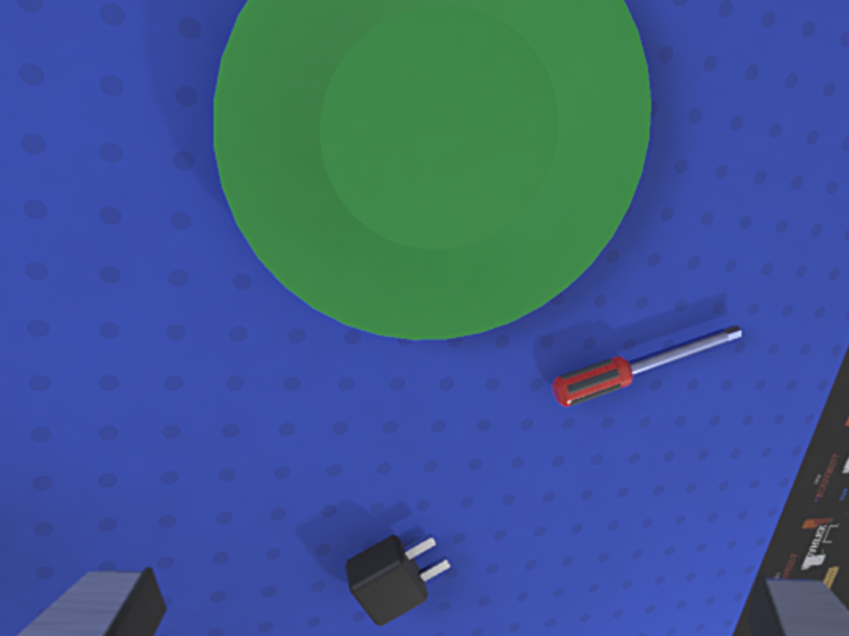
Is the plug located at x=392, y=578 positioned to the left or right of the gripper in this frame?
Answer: left
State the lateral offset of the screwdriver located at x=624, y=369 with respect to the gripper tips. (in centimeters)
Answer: right: 7.0 centimeters
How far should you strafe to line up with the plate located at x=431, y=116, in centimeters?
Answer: left: 3.4 centimeters
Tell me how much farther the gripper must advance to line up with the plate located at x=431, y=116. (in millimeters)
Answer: 262 millimeters
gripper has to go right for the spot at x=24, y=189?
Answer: no
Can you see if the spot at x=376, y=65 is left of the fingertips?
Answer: yes
